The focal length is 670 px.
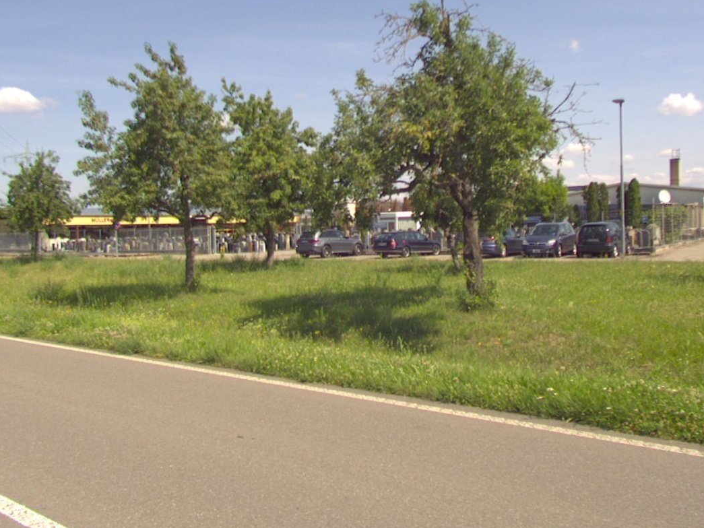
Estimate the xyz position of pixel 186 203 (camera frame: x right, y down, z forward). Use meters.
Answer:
(-4.04, -1.45, 16.34)

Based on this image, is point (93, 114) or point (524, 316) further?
point (93, 114)

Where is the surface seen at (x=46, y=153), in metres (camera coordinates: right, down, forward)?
(-15.46, -5.41, 33.68)

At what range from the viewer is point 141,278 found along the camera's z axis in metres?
21.6

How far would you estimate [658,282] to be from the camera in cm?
1443

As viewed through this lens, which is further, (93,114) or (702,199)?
(702,199)

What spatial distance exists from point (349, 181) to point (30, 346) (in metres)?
5.82

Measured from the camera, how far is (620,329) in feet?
31.4

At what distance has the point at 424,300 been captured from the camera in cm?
1330

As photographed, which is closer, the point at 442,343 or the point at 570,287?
the point at 442,343

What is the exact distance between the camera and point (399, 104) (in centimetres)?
1099

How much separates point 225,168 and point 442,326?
713 centimetres

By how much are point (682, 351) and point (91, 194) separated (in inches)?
498

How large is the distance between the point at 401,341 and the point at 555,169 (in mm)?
3464

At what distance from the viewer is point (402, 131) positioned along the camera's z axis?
11.3 m

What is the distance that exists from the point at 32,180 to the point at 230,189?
70.6 ft

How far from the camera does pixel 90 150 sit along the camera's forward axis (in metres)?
15.5

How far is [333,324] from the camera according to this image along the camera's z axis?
11874 mm

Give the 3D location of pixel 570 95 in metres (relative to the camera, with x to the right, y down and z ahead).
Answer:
(3.50, -2.63, 10.71)

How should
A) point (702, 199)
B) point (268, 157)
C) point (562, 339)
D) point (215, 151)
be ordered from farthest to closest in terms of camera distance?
point (702, 199) > point (268, 157) > point (215, 151) > point (562, 339)

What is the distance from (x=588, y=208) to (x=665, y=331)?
47.1 meters

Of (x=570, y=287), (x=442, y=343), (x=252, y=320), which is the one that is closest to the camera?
(x=442, y=343)

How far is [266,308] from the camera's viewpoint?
13.7 meters
